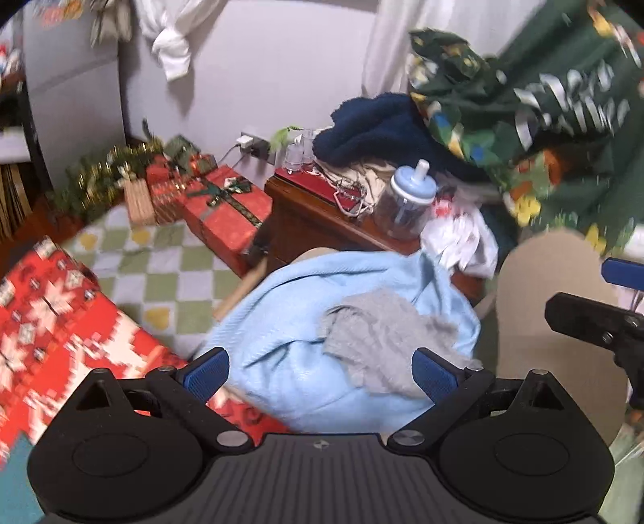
The direct distance between the light blue blanket at <306, 362> and the blue-lidded jar at <408, 203> works out to 36.2 cm.
For the spot at <359, 111> versus the spot at <81, 277>, the deeper object is the spot at <359, 111>.
In this image, the depth of the checkered floor mat at <169, 266> is roughly 102.4 cm.
Between the gray garment at <382, 343> and the spot at <174, 213>, the nearer to the camera turns out to be the gray garment at <382, 343>.
The depth of the light blue blanket at <306, 362> is 34.9 cm.
The distance from the camera to the blue-lidded jar at <408, 203> comes out to 54.3 cm.
The depth of the spot at <397, 243> is 60.6 cm.
The depth of the spot at <175, 87> is 101.5 cm.
